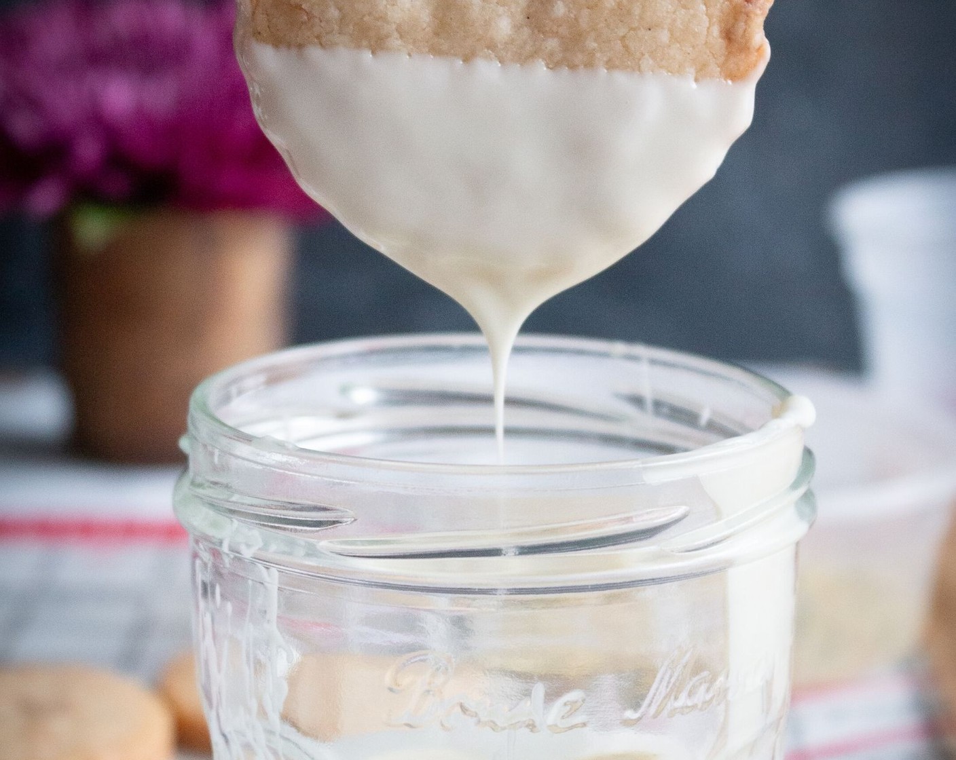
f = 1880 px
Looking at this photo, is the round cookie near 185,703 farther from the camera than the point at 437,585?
Yep.

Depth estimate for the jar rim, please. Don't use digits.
Twenty-one centimetres.

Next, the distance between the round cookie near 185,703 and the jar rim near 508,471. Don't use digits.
Twelve centimetres.

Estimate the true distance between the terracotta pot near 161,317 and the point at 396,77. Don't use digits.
Twenty-five centimetres.

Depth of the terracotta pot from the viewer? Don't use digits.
Forty-five centimetres.

